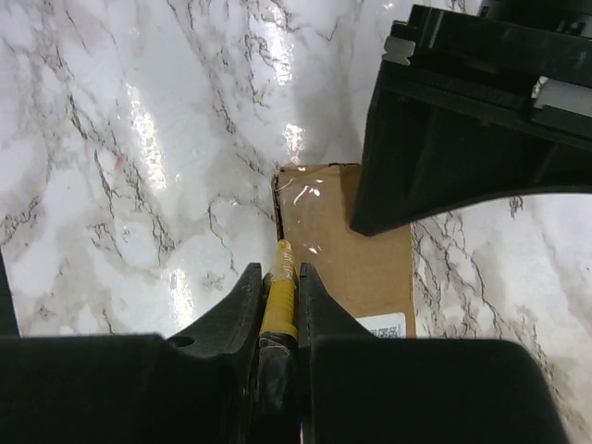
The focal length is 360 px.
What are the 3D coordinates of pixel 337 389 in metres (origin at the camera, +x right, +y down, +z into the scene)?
(0.004, 0.015, 0.034)

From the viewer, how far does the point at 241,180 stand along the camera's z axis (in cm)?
26.2

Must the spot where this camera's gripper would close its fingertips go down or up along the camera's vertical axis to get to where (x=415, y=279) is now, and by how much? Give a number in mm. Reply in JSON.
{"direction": "down", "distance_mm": 23}

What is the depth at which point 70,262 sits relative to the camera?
0.256 meters

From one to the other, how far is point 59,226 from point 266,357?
238mm

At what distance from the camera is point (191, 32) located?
0.250m

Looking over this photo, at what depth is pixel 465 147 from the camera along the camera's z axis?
0.436 ft

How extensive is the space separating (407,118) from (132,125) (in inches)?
7.71

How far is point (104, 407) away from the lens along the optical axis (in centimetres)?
3.1

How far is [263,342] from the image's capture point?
8.5 cm

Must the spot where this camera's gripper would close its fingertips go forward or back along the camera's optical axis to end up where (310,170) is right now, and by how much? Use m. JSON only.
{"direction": "forward", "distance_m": 0.045}

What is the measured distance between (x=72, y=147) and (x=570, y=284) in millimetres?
392

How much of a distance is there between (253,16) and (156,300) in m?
0.214

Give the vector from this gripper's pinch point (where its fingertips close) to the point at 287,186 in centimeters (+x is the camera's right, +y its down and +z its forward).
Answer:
(0.0, -3.9, 4.4)

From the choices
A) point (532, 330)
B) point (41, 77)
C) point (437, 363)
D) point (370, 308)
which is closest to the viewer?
point (437, 363)

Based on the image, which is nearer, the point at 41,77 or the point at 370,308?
the point at 370,308

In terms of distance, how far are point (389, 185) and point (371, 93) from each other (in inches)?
5.17

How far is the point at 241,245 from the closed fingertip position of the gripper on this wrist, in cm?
12.2

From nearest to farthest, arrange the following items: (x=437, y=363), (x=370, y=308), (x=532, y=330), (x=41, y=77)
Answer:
1. (x=437, y=363)
2. (x=370, y=308)
3. (x=41, y=77)
4. (x=532, y=330)

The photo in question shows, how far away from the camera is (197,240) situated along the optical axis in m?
0.262

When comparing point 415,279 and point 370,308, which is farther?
point 415,279

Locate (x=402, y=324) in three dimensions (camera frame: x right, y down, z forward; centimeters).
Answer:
(5.7, 5.5, 20.0)

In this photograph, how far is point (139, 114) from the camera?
25.2 centimetres

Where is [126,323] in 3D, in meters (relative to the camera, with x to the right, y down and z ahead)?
(-0.126, 0.072, 0.263)

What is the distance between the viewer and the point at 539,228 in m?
0.284

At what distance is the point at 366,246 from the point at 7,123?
0.254 meters

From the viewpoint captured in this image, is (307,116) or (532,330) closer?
(307,116)
